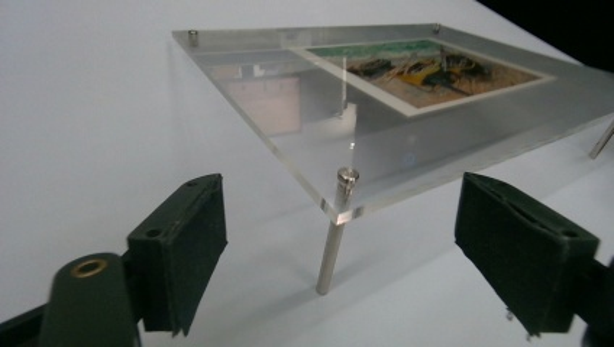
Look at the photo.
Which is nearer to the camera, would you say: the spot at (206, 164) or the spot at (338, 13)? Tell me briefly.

The nearer one is the spot at (206, 164).

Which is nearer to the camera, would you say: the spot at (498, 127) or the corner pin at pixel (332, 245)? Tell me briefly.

The nearer one is the corner pin at pixel (332, 245).

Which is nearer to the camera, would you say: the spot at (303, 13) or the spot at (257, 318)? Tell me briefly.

The nearer one is the spot at (257, 318).

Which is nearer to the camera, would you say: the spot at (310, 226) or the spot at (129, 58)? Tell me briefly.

The nearer one is the spot at (310, 226).

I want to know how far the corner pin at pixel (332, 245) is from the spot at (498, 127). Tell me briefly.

Best guess: 4.5 in.

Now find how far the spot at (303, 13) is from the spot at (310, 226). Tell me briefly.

I get 11.1 in.

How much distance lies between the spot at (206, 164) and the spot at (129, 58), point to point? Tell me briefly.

roughly 4.8 in

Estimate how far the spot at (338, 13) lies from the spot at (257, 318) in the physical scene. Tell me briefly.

Around 14.2 in.

